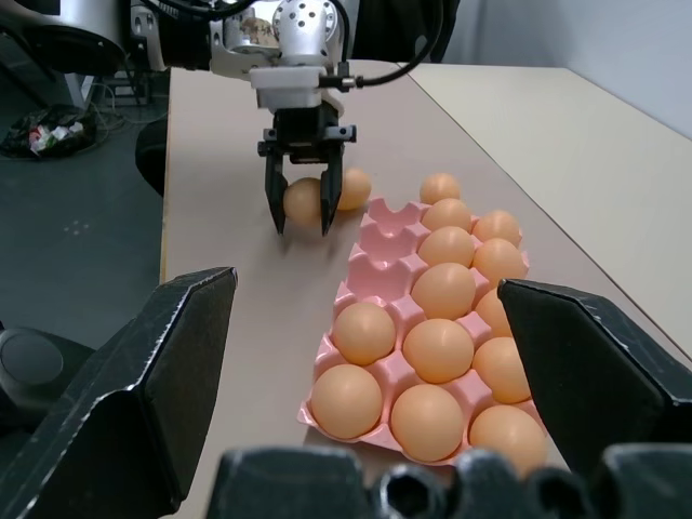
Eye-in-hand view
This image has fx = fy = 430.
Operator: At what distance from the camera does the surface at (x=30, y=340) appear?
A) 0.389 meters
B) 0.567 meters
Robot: A)
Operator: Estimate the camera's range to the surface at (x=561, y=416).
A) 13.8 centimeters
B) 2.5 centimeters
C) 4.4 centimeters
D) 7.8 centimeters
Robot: D)
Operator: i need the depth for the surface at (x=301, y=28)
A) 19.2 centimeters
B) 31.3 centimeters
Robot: B)
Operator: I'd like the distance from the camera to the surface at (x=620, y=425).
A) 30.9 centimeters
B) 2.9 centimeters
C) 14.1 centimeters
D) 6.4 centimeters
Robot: D)
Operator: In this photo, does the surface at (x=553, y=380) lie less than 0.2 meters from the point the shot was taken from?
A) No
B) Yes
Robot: B)
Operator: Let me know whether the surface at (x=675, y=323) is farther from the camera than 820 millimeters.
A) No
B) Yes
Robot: A)
